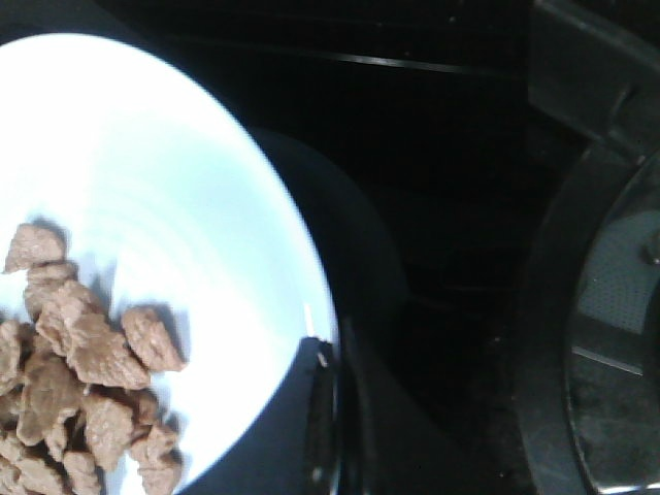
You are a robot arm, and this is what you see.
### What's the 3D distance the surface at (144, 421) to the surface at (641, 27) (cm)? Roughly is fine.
~18 cm

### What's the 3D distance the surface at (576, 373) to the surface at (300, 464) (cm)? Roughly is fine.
~8 cm

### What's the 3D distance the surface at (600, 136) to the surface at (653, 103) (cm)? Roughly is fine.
~2 cm

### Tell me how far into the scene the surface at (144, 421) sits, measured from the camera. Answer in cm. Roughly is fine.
~15 cm

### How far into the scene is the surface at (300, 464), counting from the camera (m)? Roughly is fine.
~0.07 m

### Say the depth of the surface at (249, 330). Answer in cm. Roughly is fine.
~14 cm

